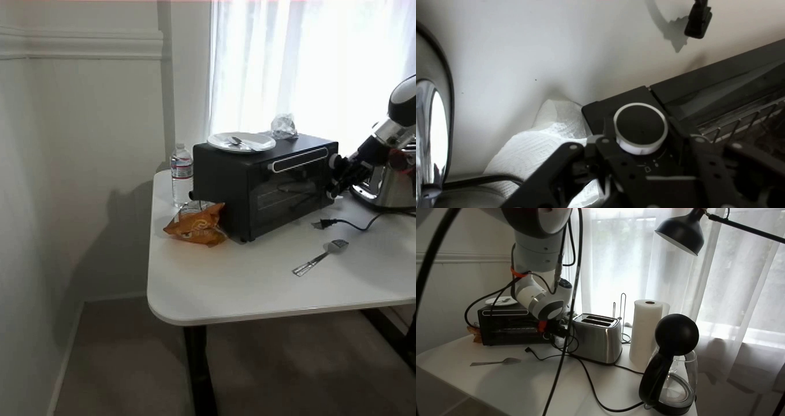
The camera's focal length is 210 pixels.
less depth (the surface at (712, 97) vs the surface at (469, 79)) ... the surface at (469, 79)
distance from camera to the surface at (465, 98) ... 17 cm
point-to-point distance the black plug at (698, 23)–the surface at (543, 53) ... 13 cm
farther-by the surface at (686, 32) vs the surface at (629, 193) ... 12 cm
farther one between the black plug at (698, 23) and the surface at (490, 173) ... the surface at (490, 173)
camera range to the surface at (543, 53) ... 17 cm
